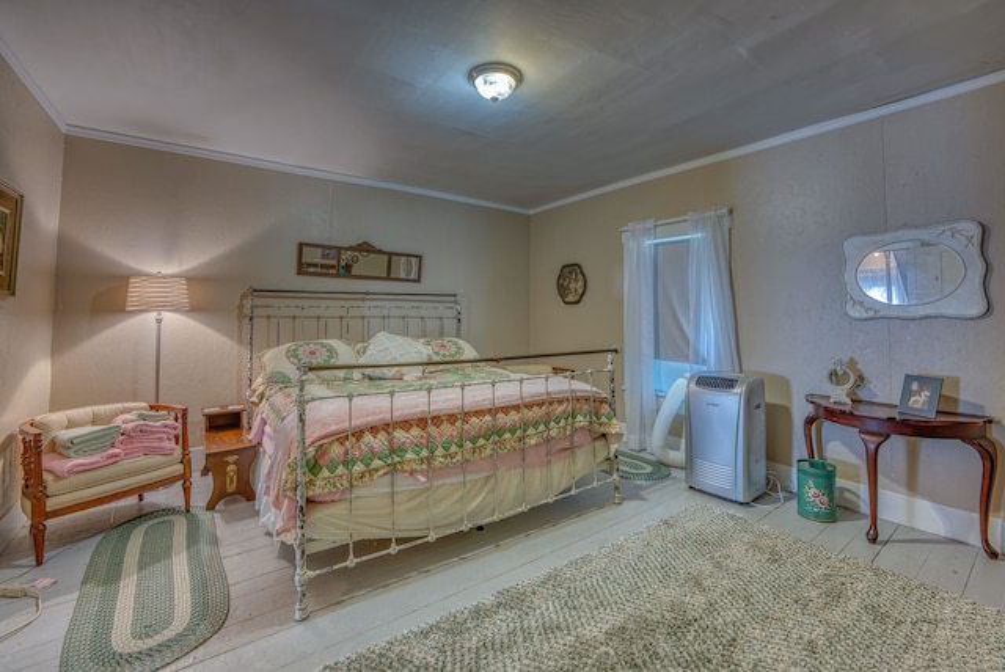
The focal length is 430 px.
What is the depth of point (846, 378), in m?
2.963
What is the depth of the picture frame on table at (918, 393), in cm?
253.3
